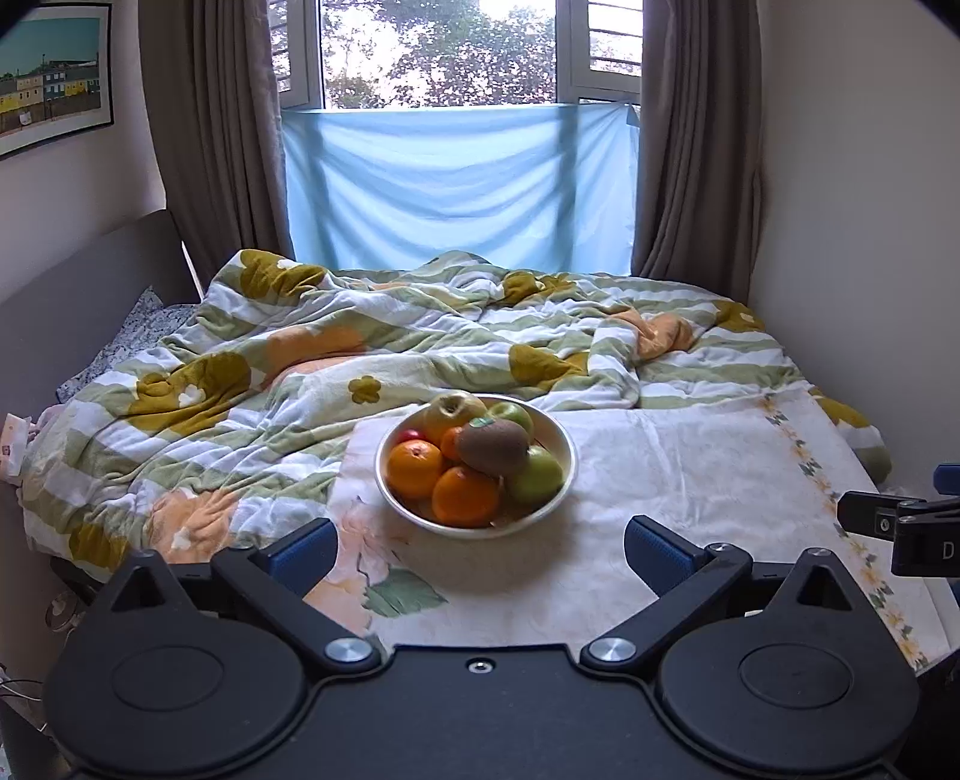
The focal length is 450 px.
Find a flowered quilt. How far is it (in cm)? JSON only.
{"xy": [211, 440], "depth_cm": 79.2}
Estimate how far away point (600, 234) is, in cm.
156.4
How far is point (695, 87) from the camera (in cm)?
100.6
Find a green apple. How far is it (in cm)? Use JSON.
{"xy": [538, 480], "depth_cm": 39.3}
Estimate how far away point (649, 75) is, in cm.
104.0
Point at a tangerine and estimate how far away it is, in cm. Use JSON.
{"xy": [465, 494], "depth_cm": 37.4}
